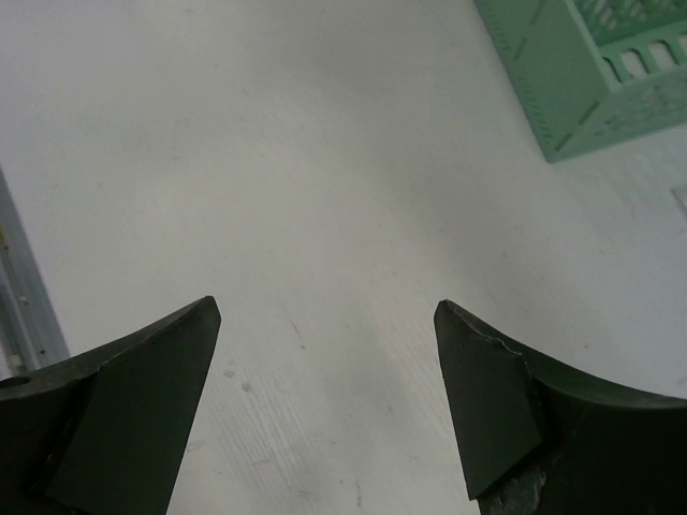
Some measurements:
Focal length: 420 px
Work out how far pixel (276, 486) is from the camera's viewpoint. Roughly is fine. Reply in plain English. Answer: Pixel (276, 486) is at a depth of 11 in.
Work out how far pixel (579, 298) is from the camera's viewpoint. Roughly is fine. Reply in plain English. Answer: Pixel (579, 298) is at a depth of 11 in.
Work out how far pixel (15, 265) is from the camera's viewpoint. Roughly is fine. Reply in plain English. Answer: Pixel (15, 265) is at a depth of 13 in.
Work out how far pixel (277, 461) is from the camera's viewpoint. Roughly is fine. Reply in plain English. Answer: Pixel (277, 461) is at a depth of 11 in.
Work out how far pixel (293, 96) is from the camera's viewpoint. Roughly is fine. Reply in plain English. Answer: Pixel (293, 96) is at a depth of 14 in.
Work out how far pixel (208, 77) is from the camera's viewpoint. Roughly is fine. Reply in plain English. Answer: Pixel (208, 77) is at a depth of 14 in.
